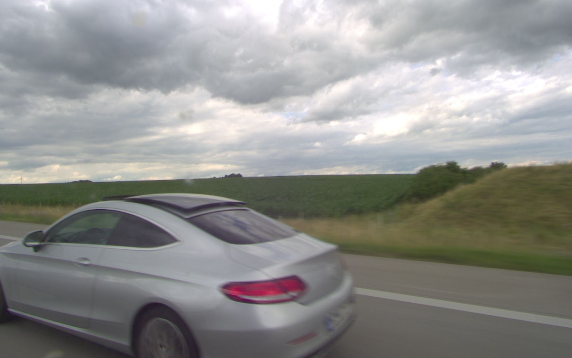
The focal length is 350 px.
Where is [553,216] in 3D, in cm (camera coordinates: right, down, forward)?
(1452, 198, 1953)

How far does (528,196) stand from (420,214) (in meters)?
7.11

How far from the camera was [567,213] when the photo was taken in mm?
19663

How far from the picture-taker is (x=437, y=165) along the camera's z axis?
4590 cm

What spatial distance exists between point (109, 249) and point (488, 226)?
65.3ft

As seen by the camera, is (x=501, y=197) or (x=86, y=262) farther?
(x=501, y=197)

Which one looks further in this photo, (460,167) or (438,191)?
(460,167)

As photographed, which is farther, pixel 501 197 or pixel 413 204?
pixel 413 204

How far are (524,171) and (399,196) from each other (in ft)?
68.3

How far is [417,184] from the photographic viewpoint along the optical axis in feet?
128

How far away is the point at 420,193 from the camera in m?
38.2

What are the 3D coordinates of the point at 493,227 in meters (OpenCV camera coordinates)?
(11.60, 2.62, 19.99)

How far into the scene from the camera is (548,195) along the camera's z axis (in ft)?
70.8

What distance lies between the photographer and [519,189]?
22616 millimetres

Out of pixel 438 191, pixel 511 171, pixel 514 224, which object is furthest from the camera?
pixel 438 191

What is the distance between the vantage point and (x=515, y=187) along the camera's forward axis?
76.0 ft

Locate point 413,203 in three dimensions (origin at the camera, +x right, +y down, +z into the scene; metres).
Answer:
(13.58, 2.57, 37.93)

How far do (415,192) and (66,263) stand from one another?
39.1 m

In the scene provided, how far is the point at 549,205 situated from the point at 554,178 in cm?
348

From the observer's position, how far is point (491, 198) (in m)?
22.5

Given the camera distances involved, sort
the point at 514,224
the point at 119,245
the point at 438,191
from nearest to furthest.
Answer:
1. the point at 119,245
2. the point at 514,224
3. the point at 438,191

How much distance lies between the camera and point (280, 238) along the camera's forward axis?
2286 mm

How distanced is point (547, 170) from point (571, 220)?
19.5 feet
